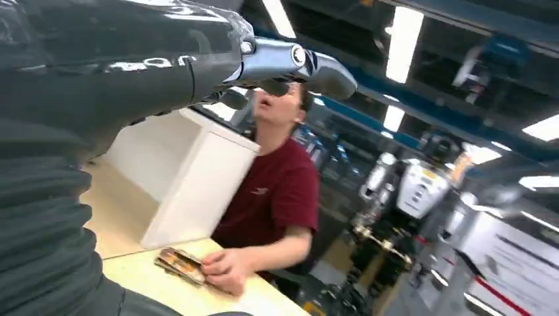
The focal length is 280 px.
Say the depth of the surface at (183, 272). Report lengths in cm.
Answer:
46.8 centimeters
Distance of the surface at (193, 288) relative to the surface at (183, 272) in cm?
Answer:
3.1 centimeters
please estimate depth for the surface at (193, 288)
Report lengths in cm.
Answer:
45.4 centimeters
In this picture, how far from the camera is the surface at (219, 280) in cm?
Answer:
48.8 centimeters
The surface at (223, 287) is how far from the camera in cm?
Answer:
48.9 centimeters
How far is the surface at (223, 287) located from the surface at (219, 280) in cm?
Answer:
1.4 centimeters
